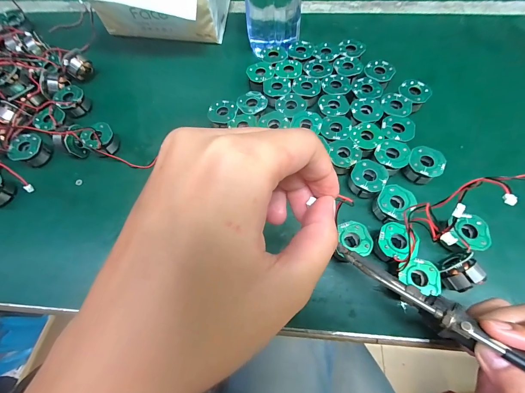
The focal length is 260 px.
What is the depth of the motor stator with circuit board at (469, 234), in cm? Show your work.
Edges: (451, 232), (490, 233)
Real span: about 3.3 cm
Apparent span = sqrt((490 - 451)^2 + (233 - 232)^2) = 39 px
Distance = focal length * real span / apparent span = 260 * 3.3 / 39 = 22.0 cm
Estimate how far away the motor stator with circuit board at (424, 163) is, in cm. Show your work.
Edges: (433, 149), (416, 184)
Real span: about 3.7 cm
Apparent span = sqrt((433 - 416)^2 + (184 - 149)^2) = 39 px
Distance = focal length * real span / apparent span = 260 * 3.7 / 39 = 24.7 cm
